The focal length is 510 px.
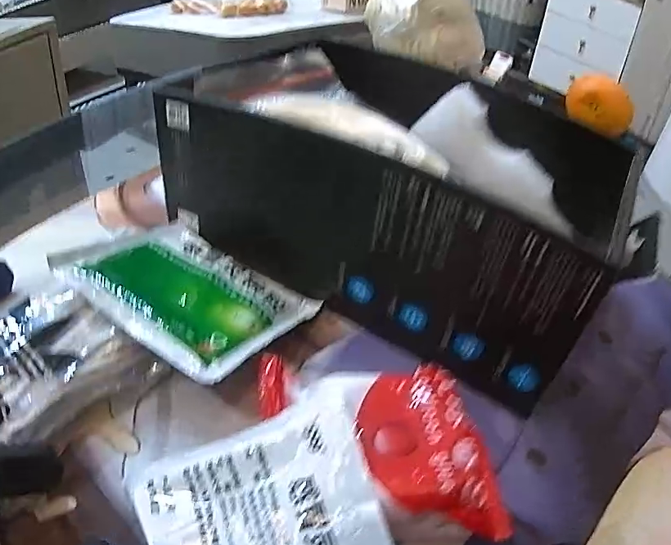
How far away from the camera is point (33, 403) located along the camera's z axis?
0.128 m

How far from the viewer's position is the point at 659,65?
140.5 centimetres

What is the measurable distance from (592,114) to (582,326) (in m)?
0.340

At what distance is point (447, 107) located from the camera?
224 mm

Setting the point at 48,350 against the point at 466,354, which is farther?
the point at 466,354

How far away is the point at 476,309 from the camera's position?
0.154 m

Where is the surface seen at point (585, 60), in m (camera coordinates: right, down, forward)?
(0.915, -0.870, 1.628)

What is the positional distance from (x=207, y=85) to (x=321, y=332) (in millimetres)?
118

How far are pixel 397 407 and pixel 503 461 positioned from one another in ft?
0.157

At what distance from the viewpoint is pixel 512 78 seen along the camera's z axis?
0.519 metres

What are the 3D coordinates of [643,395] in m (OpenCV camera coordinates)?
(0.132, 0.044, 0.181)

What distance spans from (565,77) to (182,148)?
1.948m

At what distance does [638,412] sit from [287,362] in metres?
0.143

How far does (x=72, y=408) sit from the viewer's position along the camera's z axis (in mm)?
139

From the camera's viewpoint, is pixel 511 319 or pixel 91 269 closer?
pixel 511 319

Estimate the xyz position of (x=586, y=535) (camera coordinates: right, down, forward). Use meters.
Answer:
(0.083, 0.080, 0.131)

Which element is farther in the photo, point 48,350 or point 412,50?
point 412,50

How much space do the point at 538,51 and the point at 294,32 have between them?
122.9 centimetres

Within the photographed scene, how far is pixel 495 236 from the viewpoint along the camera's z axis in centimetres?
13.7

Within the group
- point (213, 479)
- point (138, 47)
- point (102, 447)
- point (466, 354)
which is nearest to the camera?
point (213, 479)

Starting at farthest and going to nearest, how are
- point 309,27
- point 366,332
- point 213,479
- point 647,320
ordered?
point 309,27 → point 647,320 → point 366,332 → point 213,479

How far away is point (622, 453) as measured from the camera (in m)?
0.157

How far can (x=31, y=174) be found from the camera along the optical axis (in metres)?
0.299
